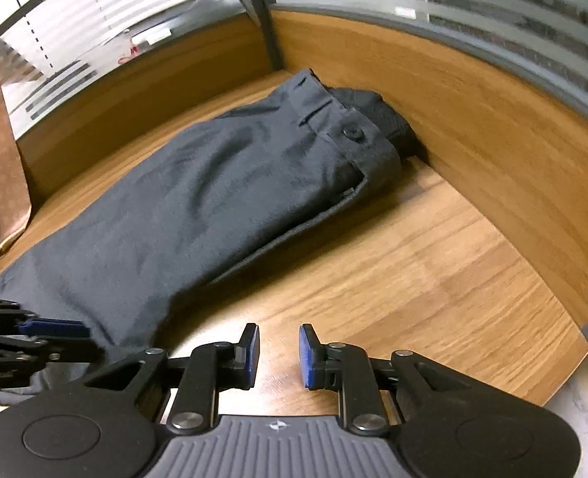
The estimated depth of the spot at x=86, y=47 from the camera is 14.4 inches.
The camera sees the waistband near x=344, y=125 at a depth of 9.1 inches.
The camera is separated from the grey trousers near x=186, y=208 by 10.2 inches.
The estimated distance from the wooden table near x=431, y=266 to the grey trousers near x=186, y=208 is 8.0 inches.
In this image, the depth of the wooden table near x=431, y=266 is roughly 7.8 inches.
